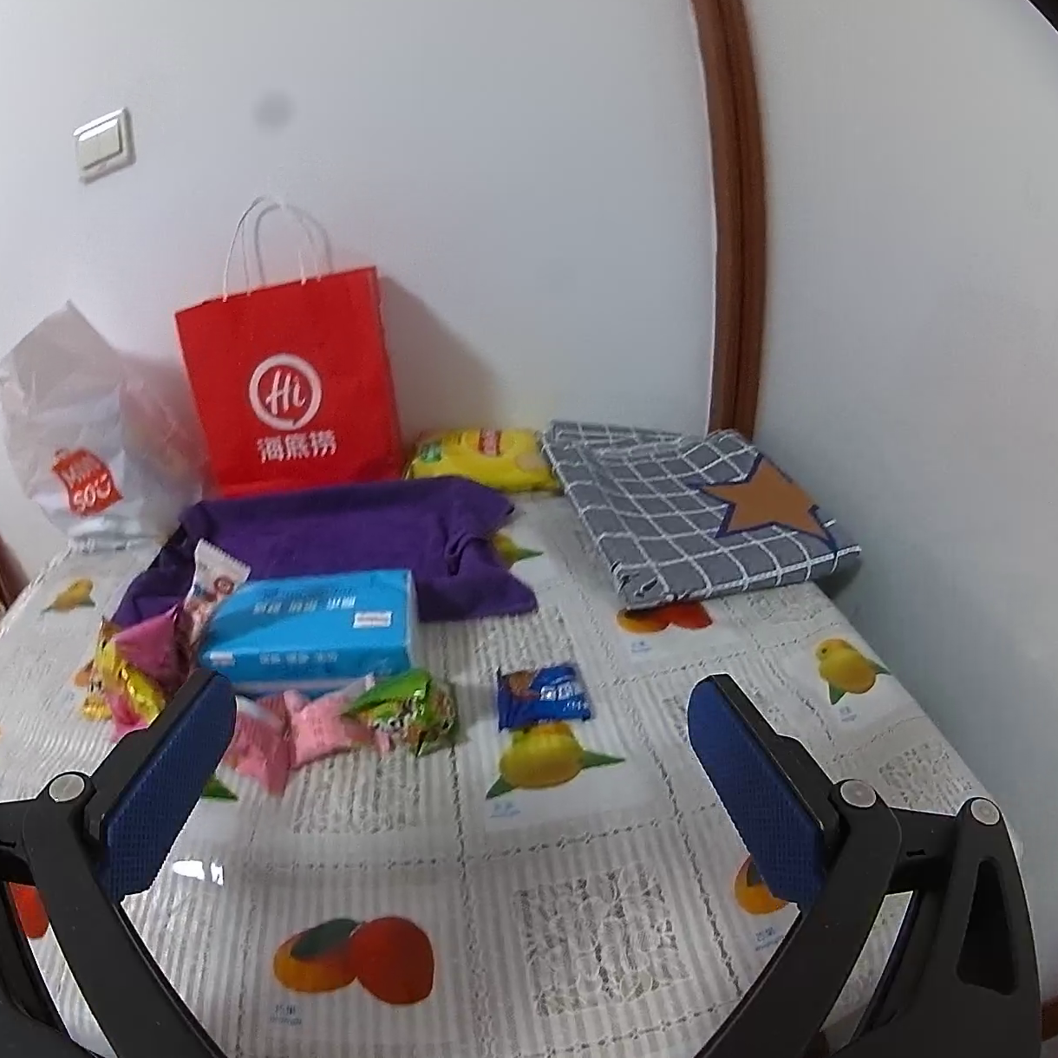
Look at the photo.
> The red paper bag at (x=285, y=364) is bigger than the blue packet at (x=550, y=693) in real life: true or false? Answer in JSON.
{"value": "true"}
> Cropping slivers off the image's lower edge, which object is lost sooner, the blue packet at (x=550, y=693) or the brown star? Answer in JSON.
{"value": "the blue packet"}
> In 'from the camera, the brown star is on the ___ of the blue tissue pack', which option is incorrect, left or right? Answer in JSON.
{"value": "left"}
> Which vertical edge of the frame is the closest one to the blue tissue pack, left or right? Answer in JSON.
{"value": "left"}
